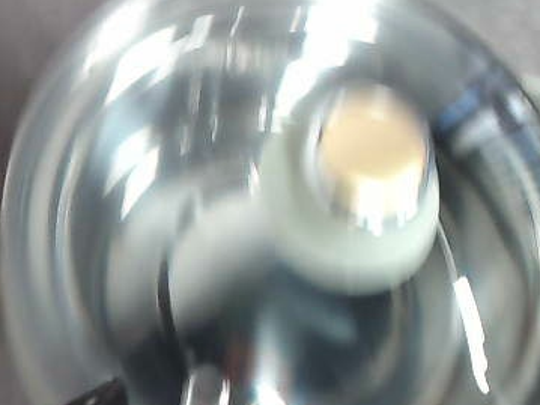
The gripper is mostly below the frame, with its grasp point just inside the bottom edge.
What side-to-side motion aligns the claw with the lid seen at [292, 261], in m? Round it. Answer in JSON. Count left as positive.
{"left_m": 0.02}
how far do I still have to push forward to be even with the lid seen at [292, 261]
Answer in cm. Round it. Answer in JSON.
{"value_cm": 13}
